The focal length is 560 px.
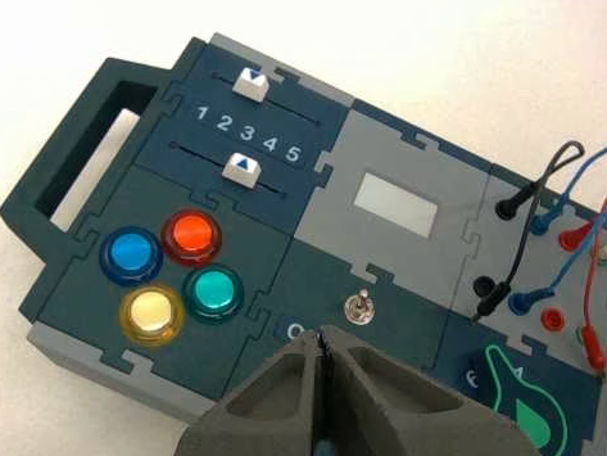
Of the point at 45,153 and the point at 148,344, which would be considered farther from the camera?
the point at 45,153

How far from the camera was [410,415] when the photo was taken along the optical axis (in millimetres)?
86

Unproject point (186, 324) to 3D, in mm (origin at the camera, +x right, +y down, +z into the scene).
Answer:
(-61, 50, 284)

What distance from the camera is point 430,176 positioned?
1.166 feet

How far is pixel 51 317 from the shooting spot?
270 millimetres

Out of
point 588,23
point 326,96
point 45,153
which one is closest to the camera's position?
point 45,153

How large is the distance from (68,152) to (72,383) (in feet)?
0.468

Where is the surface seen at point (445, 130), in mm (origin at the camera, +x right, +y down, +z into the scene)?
(117, -80, 470)

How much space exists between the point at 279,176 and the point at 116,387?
6.03 inches

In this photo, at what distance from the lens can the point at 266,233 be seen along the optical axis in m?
0.315

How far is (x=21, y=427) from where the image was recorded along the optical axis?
0.320m

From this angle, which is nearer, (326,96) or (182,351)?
(182,351)

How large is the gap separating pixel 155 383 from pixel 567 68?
0.465 meters

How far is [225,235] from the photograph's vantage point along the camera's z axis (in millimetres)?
309

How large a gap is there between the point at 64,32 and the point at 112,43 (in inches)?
1.44

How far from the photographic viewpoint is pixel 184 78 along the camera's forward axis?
342mm

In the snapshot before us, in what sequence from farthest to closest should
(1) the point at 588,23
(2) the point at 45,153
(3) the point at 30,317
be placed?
(1) the point at 588,23
(2) the point at 45,153
(3) the point at 30,317

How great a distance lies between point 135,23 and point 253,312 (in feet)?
0.917

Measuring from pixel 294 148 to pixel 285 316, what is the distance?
0.105 m

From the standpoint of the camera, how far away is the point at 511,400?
11.26 inches

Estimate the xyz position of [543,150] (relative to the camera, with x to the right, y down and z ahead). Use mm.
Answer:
(205, -65, 486)

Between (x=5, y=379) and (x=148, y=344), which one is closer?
(x=148, y=344)

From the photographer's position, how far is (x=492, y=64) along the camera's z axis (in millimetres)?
509
